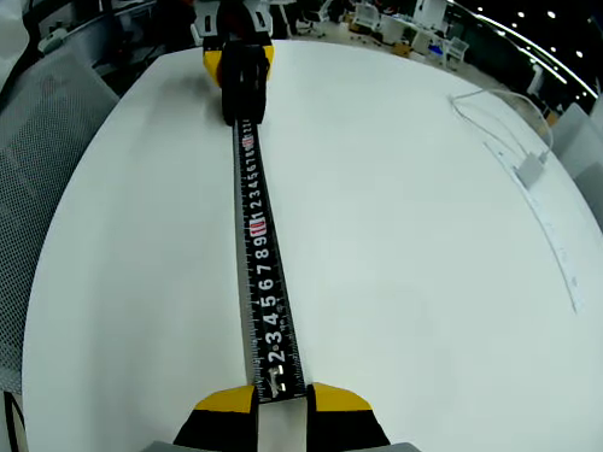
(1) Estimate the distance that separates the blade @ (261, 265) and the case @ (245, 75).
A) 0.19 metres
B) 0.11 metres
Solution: A) 0.19 metres
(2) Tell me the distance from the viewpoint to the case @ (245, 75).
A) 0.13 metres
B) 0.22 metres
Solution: B) 0.22 metres
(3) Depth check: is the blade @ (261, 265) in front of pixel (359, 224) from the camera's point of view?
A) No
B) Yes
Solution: B) Yes
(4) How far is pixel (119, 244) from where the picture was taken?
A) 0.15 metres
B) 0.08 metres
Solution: A) 0.15 metres
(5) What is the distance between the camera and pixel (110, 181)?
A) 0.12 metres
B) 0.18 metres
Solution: B) 0.18 metres
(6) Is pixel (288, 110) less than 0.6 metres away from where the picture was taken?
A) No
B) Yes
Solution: B) Yes
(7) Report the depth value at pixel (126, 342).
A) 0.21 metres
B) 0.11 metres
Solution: B) 0.11 metres
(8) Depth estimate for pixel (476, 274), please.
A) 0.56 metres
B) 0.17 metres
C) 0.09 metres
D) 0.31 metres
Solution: B) 0.17 metres
